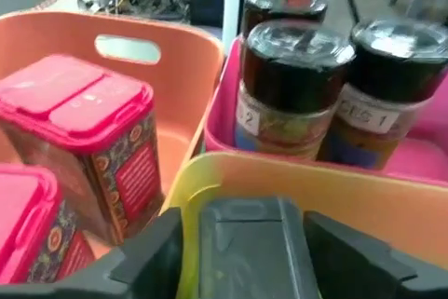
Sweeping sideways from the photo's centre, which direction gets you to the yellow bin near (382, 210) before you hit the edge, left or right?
right

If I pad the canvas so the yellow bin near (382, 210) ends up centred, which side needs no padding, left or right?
left

